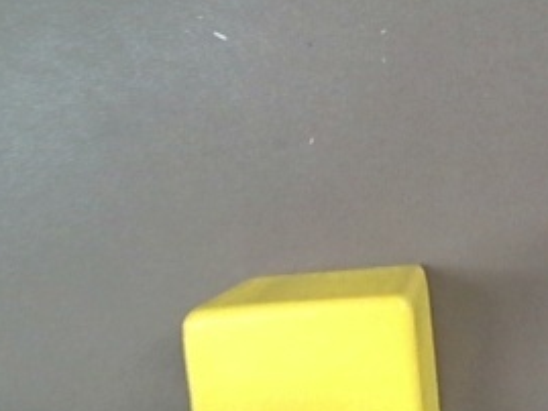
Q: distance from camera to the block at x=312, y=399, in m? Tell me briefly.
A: Seen from the camera, the block at x=312, y=399 lies at a depth of 0.166 metres.
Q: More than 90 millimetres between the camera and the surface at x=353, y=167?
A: Yep.
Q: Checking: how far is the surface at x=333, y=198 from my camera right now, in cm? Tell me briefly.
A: The z-distance from the camera to the surface at x=333, y=198 is 20.9 centimetres.
